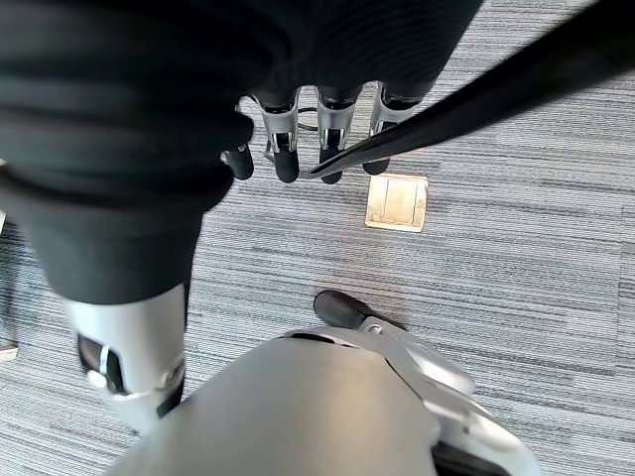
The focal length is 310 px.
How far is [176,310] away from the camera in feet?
0.219

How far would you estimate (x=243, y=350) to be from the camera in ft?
1.902

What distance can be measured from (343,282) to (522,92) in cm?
52.9

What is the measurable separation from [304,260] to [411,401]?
1.577 feet

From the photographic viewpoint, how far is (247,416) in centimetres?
7.0

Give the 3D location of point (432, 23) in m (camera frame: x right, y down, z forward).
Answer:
(0.025, -0.044, 0.060)

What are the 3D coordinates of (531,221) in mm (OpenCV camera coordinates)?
(379, -51, 522)

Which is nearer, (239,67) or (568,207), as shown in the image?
(239,67)

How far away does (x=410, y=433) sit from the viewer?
80mm

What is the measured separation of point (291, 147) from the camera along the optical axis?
0.178 metres

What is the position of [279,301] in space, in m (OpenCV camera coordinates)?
(-0.043, 0.091, 0.575)

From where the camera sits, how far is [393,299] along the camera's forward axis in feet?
1.781

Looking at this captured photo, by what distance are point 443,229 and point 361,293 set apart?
0.178 m

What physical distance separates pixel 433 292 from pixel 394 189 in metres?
0.191

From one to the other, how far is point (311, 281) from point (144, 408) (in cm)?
49.6

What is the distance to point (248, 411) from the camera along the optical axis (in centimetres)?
7.2

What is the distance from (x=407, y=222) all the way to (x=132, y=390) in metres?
0.536

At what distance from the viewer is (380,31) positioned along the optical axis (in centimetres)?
6.0

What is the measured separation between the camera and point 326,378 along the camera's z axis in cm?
8.6

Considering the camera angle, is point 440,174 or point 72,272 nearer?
point 72,272

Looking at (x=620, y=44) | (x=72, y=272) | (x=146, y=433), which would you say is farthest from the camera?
(x=146, y=433)

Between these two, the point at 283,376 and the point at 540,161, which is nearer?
the point at 283,376

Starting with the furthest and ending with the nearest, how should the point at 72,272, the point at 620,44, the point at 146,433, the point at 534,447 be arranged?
the point at 534,447
the point at 146,433
the point at 72,272
the point at 620,44
